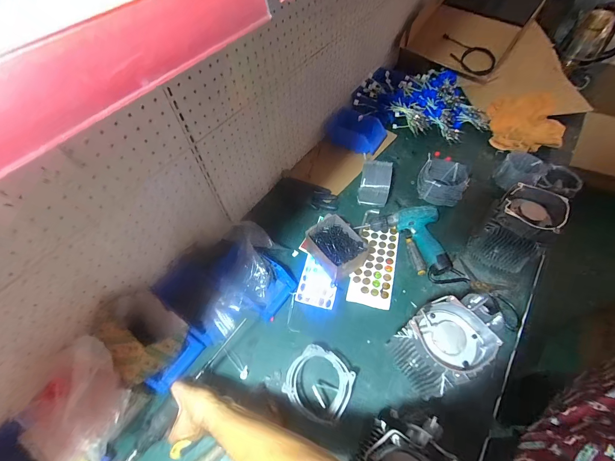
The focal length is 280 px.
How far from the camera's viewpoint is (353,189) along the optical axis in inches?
35.48

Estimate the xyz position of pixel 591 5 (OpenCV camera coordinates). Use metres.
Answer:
(1.251, -0.993, 1.247)

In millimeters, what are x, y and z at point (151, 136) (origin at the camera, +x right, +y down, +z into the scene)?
(-277, -167, 502)

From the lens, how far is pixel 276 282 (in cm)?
68.3

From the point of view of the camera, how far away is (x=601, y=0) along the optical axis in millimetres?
1254

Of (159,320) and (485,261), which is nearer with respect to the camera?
(159,320)

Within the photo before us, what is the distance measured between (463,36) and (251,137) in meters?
1.049

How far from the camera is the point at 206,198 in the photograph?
0.686 metres

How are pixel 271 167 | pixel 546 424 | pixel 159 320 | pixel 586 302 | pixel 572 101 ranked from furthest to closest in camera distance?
pixel 586 302 > pixel 572 101 > pixel 271 167 > pixel 159 320 > pixel 546 424

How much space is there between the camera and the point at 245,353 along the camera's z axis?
0.649m

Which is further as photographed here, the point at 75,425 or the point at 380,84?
the point at 380,84

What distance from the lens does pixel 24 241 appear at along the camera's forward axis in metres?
0.410

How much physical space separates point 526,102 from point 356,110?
0.653 m

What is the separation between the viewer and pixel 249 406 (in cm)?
56.0

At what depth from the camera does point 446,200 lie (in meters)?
0.842

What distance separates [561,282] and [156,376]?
68.98 inches

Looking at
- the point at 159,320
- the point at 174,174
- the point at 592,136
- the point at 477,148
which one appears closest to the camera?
the point at 174,174

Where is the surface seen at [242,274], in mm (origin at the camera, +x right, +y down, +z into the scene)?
(-151, 102, 658)

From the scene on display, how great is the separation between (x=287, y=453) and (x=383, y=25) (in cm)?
131.6

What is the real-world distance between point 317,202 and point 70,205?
22.79 inches

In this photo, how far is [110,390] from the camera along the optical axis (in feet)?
1.614

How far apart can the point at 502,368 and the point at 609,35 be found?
1.546m
